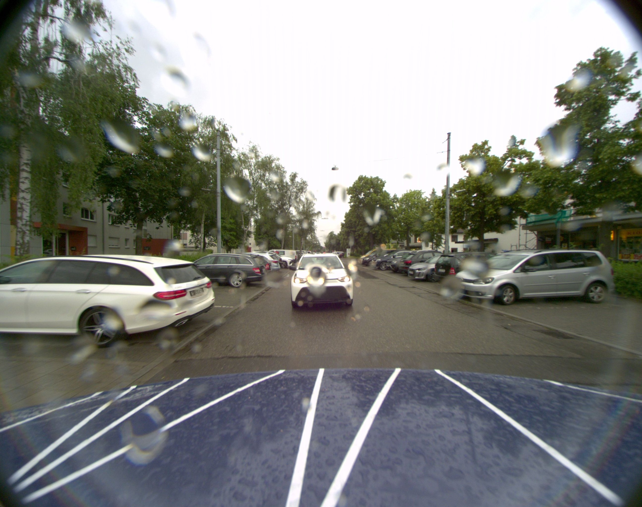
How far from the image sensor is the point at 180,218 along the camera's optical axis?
23.1 m

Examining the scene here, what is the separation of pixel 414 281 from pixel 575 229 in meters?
16.5

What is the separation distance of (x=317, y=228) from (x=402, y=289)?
3234 cm

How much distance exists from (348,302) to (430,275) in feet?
24.9

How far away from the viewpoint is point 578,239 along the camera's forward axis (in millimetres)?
18905

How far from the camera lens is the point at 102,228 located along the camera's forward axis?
24.8 m

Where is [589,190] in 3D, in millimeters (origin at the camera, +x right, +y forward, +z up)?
(16113, 13576, 3915)

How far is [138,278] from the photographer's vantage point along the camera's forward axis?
12.7ft

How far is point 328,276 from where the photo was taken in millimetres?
6136

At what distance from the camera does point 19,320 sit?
3571 millimetres

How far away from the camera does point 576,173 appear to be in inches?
456

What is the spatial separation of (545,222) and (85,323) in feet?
96.6

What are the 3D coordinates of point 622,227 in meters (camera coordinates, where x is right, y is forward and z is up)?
(20.54, 15.44, 1.97)

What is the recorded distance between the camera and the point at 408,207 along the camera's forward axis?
1423 inches

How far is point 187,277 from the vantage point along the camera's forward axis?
14.5 ft

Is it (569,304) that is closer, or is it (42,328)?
(42,328)

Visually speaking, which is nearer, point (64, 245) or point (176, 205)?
point (64, 245)

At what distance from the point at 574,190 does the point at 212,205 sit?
24304 millimetres

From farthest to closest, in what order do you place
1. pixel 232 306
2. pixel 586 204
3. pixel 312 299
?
pixel 586 204
pixel 232 306
pixel 312 299

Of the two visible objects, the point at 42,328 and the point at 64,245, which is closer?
the point at 42,328

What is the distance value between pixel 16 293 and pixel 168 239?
3492cm

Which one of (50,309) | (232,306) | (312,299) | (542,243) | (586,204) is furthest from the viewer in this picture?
(542,243)

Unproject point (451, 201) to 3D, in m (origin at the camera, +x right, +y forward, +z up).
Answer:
(11.44, 19.88, 4.81)
